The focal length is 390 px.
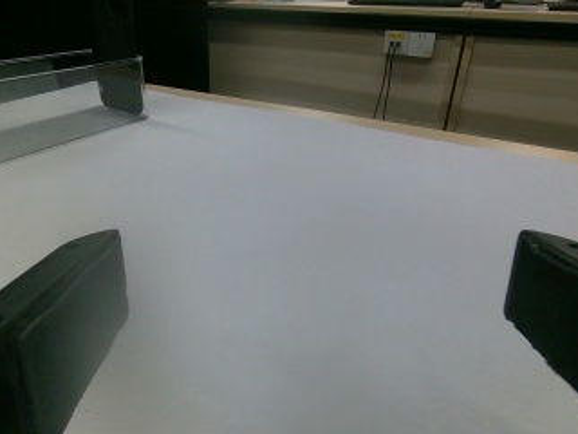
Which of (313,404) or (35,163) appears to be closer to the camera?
(313,404)

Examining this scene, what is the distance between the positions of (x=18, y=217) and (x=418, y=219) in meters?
0.29

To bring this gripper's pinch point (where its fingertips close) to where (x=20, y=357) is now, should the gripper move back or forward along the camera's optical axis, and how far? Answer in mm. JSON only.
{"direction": "back", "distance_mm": 58}

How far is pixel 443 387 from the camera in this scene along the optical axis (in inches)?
6.70

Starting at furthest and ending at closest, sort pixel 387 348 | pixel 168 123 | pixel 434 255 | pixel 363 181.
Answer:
pixel 168 123 > pixel 363 181 > pixel 434 255 > pixel 387 348

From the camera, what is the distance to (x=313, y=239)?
0.27m

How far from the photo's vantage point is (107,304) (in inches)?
3.16

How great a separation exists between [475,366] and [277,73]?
1.66 m

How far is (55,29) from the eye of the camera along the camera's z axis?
947 millimetres

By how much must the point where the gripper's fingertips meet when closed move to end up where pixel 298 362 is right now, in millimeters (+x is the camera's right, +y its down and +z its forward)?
(-2, 60, 68)

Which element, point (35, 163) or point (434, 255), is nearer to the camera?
point (434, 255)

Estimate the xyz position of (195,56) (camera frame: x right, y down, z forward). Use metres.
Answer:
(-0.340, -0.585, 1.423)

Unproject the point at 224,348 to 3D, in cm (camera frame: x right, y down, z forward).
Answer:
(-3.1, 6.3, 18.7)

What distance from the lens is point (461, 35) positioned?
132.9 centimetres

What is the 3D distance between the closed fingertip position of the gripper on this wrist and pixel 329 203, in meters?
0.20

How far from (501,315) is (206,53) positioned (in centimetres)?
147.2

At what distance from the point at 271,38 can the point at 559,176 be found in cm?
149.0

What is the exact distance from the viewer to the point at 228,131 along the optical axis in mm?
449

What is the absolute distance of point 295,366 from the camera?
17.8cm

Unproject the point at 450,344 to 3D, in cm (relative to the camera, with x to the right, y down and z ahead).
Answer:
(7.8, 6.1, 19.0)

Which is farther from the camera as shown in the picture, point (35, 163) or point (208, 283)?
point (35, 163)

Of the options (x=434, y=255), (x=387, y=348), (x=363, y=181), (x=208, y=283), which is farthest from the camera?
(x=363, y=181)

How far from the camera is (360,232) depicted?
274mm

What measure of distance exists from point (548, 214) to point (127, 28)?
46.1 centimetres

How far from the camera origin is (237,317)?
0.668 feet

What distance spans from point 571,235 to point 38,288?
12.30 inches

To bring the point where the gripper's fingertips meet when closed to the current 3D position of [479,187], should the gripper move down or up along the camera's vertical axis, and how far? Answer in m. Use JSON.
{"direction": "up", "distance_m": 0.032}
